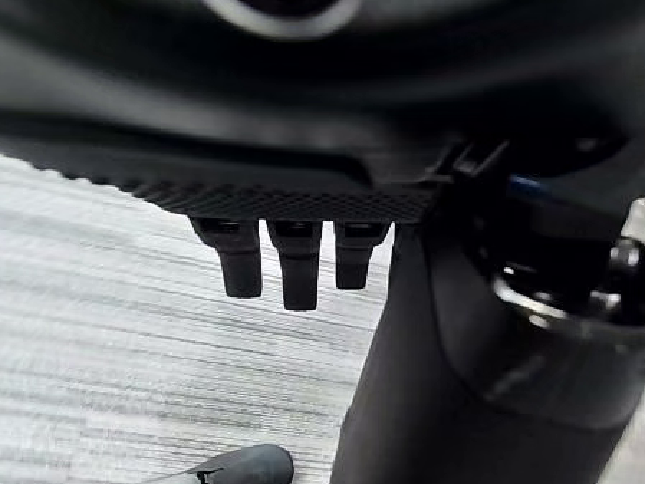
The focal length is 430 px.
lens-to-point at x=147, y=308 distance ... 61.6 centimeters
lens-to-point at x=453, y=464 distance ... 7.1 centimeters
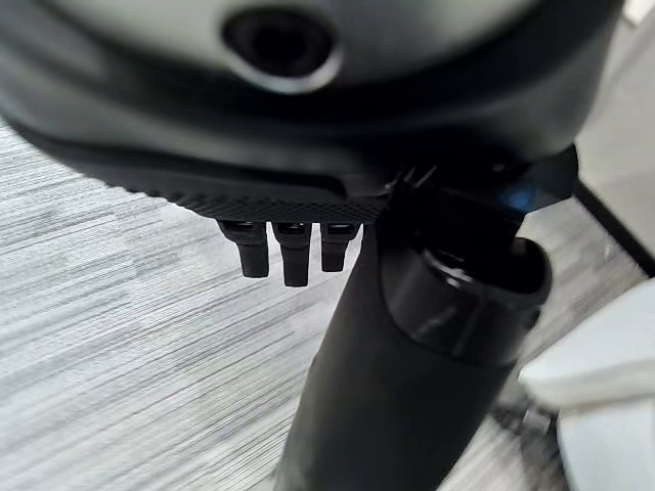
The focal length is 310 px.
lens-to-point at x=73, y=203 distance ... 60.6 centimeters
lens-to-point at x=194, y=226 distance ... 62.5 centimeters
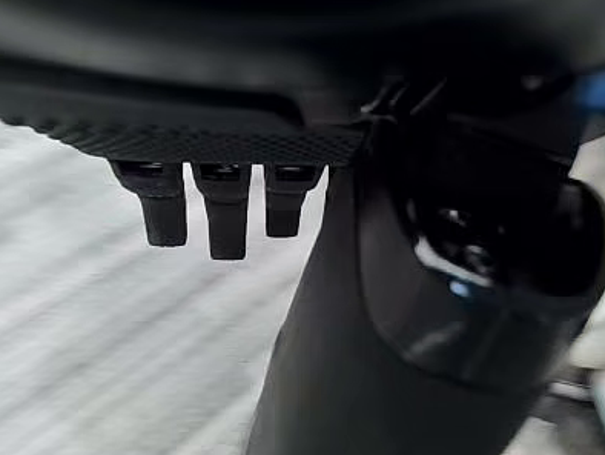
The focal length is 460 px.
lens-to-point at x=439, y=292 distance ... 6.8 centimeters
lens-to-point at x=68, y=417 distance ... 53.5 centimeters
